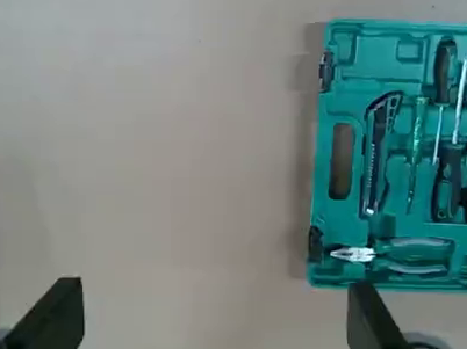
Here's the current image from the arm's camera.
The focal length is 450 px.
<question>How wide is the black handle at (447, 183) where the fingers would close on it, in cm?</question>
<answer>3.5</answer>
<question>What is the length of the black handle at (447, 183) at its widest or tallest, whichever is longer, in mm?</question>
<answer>104</answer>
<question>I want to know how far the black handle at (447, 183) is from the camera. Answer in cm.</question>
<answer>58.3</answer>
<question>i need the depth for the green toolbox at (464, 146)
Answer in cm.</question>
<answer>57.3</answer>
